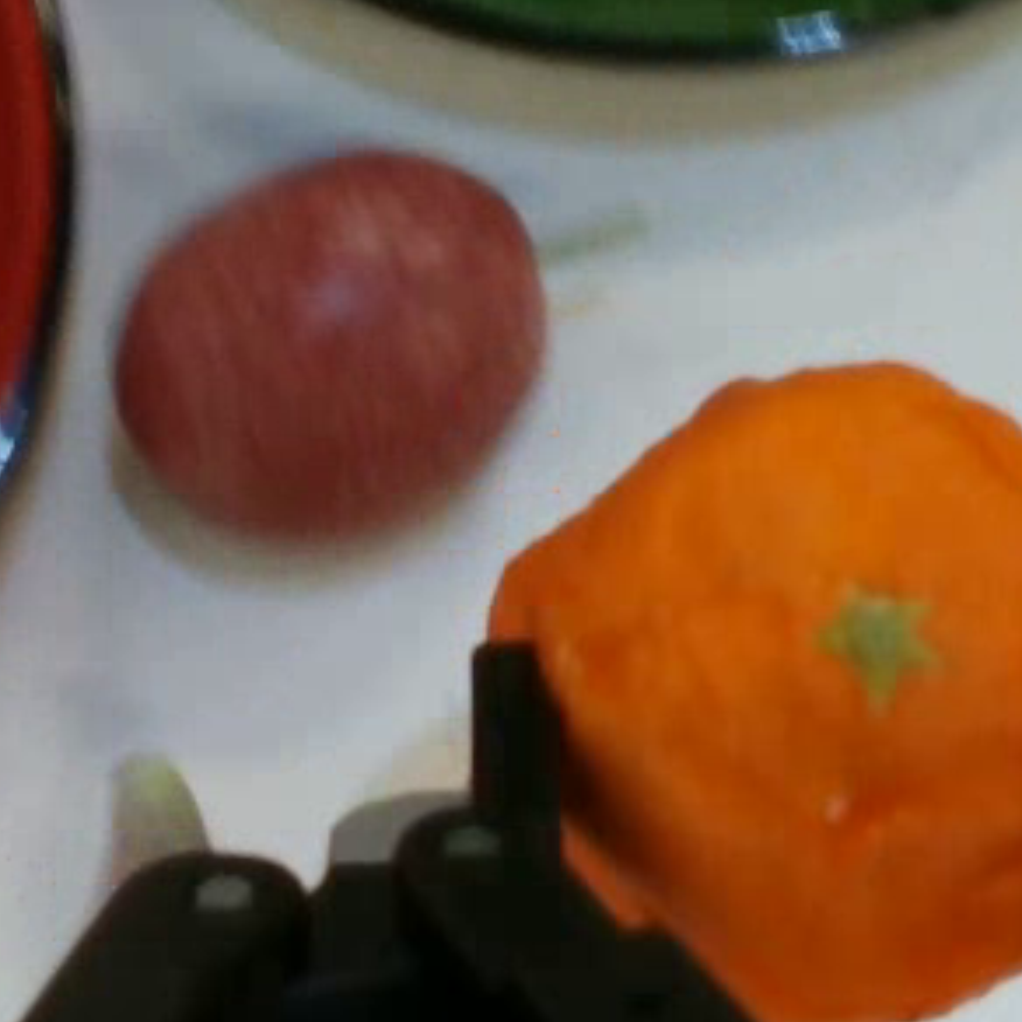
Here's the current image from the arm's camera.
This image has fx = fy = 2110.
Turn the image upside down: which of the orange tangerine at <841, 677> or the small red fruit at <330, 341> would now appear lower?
The small red fruit.
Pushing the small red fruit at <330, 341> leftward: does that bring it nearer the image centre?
No.
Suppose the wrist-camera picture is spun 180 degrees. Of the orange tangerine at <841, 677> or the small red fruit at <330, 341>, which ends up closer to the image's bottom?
The small red fruit.
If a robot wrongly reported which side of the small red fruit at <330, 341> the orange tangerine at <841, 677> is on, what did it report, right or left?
Left.
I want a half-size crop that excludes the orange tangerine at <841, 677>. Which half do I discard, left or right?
Right.
